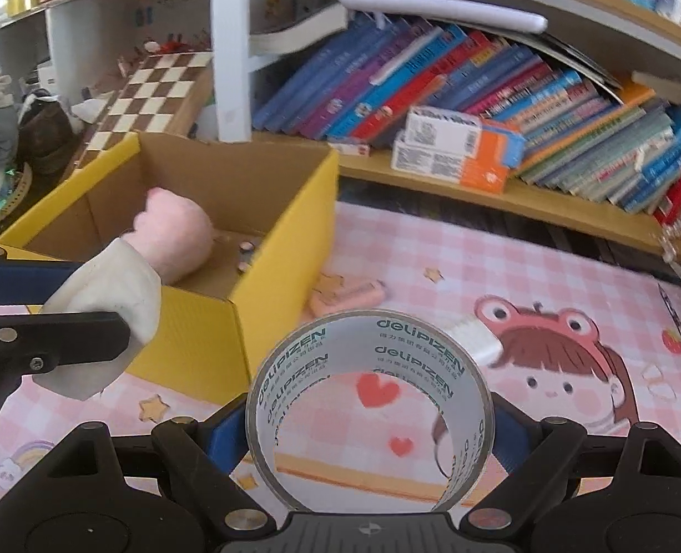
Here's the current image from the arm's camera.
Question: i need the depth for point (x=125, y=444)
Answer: 8.4cm

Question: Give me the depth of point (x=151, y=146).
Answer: 41.6cm

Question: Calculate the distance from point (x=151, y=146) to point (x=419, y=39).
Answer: 34.5cm

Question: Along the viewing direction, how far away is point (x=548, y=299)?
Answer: 41.1cm

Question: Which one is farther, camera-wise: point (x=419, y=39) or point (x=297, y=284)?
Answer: point (x=419, y=39)

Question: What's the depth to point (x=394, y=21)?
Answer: 45.4cm

